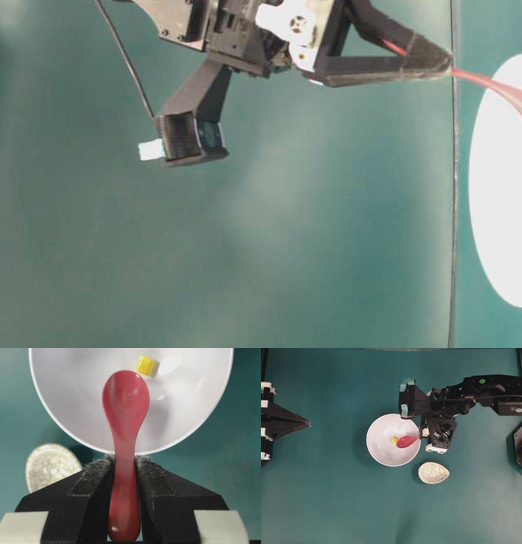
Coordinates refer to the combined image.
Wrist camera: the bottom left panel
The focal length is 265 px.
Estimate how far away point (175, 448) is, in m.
0.275
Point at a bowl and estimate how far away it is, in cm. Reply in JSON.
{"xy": [196, 404], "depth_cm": 22.0}
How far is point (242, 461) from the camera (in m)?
0.266
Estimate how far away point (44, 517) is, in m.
0.076
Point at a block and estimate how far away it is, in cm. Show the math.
Location: (146, 366)
Endpoints: (137, 363), (157, 370)
Size in the image = sqrt((157 - 137)^2 + (370 - 363)^2) = 21 px
True size: about 2.1 cm
Distance from the camera = focal length * true size / size in the image = 265 * 2.1 / 21 = 26.5 cm
